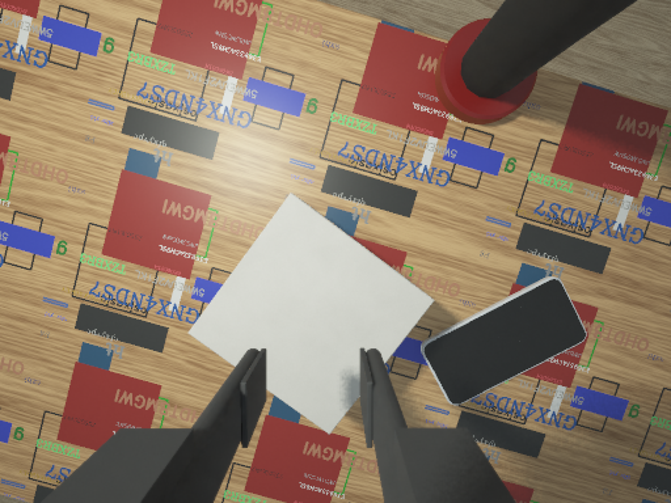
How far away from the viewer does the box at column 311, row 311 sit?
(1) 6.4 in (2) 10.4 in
2
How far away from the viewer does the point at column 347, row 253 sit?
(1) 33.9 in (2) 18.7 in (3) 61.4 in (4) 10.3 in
4
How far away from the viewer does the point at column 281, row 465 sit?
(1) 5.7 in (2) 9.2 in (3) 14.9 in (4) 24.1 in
3
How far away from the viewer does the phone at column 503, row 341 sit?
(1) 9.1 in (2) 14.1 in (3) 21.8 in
2
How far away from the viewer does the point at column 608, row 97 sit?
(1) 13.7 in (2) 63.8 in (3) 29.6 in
1
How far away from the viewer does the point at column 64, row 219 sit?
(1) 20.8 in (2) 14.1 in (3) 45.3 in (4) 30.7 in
2
